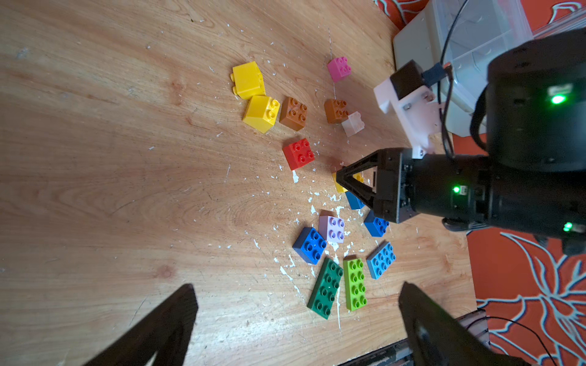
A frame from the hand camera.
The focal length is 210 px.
Input: A horizontal line sweeps up the photo from the bottom edge. Which of the pink brick at (x=338, y=67) or the blue brick at (x=310, y=244) does it touch first?
Output: The blue brick.
Input: Zoomed in at the top of this image and scrolling down, which of the pink brick at (x=338, y=67) or the lilac brick at (x=330, y=224) comes into view first?
Output: The pink brick.
